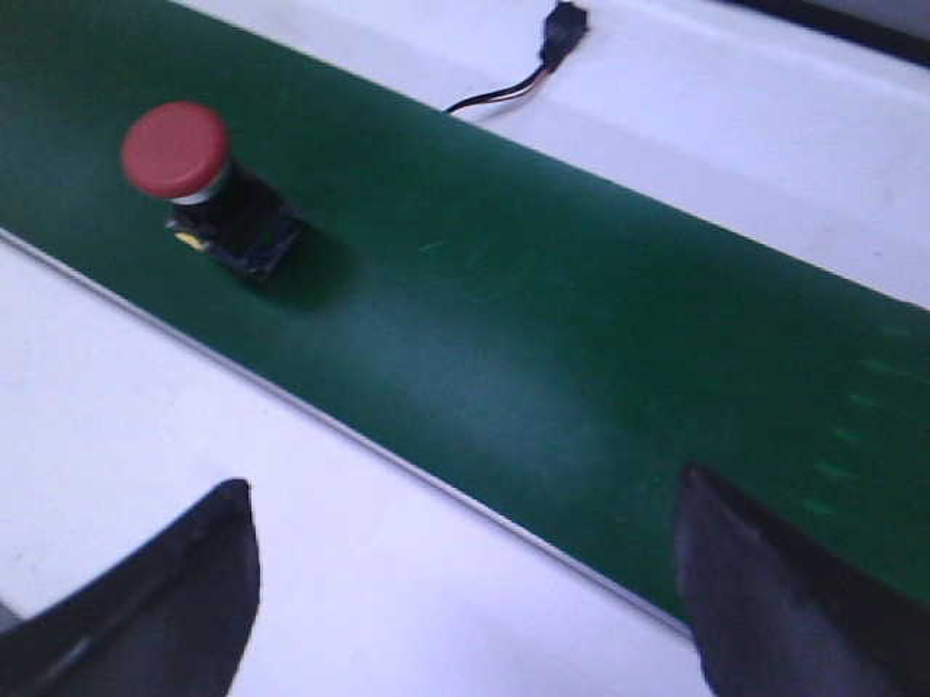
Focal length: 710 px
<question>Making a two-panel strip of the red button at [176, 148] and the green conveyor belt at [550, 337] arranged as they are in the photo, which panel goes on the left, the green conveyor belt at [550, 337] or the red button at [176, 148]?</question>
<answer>the red button</answer>
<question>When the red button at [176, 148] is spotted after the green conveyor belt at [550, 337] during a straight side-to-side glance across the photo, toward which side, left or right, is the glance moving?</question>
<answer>left</answer>
